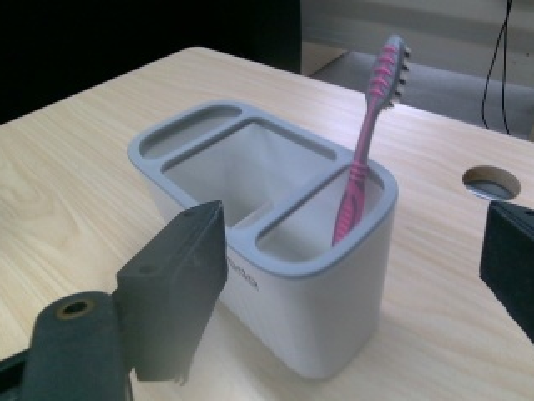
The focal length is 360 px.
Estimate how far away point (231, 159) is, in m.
0.24
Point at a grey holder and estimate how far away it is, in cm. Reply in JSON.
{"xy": [302, 308], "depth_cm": 15.1}
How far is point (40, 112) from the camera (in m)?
0.50
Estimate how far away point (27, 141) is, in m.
0.44
